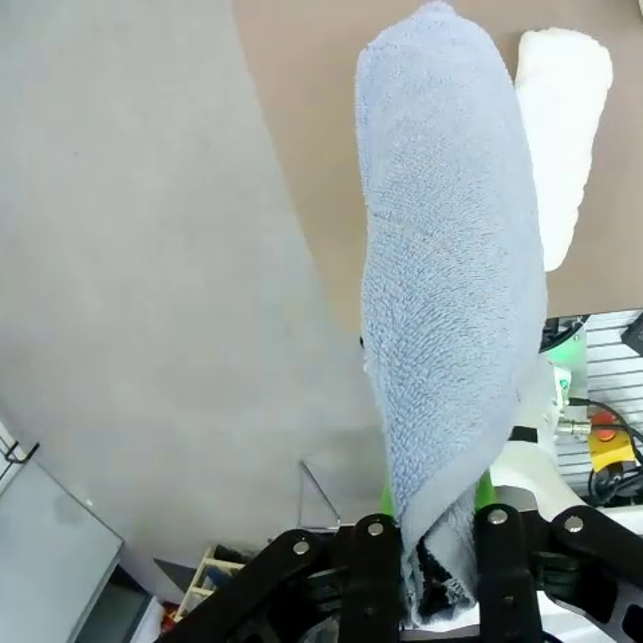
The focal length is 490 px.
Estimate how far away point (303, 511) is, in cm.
231.8
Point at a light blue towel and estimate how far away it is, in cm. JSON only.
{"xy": [453, 275], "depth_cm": 13.5}
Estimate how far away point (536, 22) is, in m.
0.364
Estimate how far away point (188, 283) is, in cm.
166.1
